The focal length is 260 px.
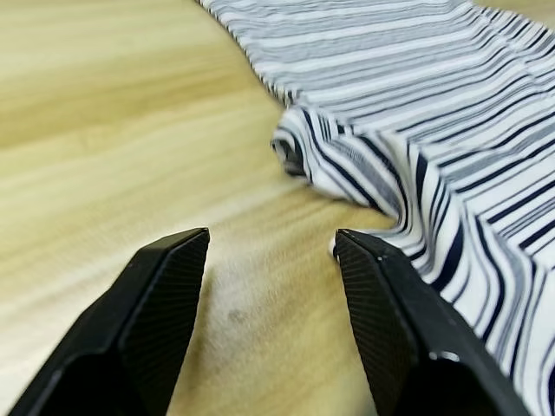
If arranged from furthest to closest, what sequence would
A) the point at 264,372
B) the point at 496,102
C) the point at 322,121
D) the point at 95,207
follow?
the point at 496,102 → the point at 322,121 → the point at 95,207 → the point at 264,372

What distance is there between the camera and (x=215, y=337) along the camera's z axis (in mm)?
93

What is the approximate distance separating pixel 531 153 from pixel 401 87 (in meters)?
0.09

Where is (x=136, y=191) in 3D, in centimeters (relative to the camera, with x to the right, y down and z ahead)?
(-6.6, -1.5, 12.1)

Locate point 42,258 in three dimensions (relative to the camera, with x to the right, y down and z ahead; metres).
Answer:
(-0.092, 0.014, 0.101)

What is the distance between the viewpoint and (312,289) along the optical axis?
0.11 meters

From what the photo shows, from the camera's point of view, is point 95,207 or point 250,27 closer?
point 95,207

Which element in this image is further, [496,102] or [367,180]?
[496,102]

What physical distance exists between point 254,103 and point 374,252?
0.13 metres

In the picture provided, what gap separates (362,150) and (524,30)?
0.30 m

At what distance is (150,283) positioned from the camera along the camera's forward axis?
0.06 m

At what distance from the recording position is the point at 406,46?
0.724 feet

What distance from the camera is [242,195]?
0.413 ft

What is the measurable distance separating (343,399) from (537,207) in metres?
0.14

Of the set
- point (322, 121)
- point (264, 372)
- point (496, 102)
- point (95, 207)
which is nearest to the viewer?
point (264, 372)

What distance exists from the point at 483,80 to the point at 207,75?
0.694 ft

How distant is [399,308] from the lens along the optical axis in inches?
2.23

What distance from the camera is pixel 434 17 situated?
0.26 metres

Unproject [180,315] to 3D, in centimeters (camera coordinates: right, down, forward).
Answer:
(-2.9, 2.7, 7.6)

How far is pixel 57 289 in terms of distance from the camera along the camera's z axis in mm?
96

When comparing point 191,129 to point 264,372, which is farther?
point 191,129

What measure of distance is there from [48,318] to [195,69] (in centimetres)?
15.7

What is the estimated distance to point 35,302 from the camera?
93mm
